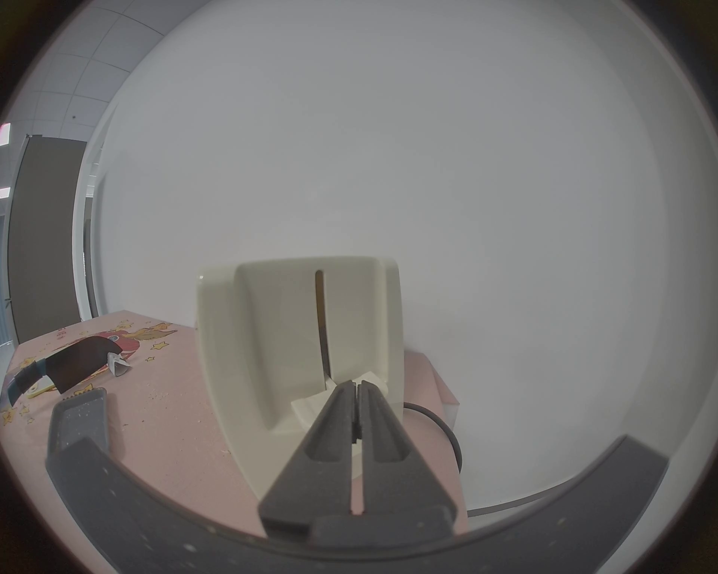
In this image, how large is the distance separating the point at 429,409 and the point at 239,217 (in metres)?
0.447

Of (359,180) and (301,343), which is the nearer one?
(301,343)

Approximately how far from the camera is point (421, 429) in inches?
6.20

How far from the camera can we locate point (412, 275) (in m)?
0.309

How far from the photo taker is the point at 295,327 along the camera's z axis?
3.75 inches

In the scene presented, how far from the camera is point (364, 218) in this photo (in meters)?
0.303

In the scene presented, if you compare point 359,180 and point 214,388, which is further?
point 359,180

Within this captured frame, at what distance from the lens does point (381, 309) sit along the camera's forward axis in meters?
0.118

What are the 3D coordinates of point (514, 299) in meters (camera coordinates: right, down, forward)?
(0.275, 0.023, 0.284)

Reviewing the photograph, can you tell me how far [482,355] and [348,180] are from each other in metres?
0.394

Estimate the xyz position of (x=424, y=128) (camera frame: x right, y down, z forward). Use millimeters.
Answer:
(113, -268, 262)

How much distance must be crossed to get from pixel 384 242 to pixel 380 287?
0.668 ft

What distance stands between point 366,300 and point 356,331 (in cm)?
2.0

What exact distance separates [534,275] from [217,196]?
2.126 feet

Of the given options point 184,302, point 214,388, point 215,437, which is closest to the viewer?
point 214,388

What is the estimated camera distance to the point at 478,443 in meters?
0.332

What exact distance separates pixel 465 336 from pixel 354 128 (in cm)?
41.5

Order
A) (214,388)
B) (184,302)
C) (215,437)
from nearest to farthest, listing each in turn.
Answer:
1. (214,388)
2. (215,437)
3. (184,302)

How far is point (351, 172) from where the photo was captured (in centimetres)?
29.3

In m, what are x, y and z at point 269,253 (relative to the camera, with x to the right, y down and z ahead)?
(-0.166, -0.060, 0.339)

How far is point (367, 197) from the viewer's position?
11.69 inches

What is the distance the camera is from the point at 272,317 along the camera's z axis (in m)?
0.089

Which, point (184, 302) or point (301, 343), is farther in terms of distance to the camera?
point (184, 302)
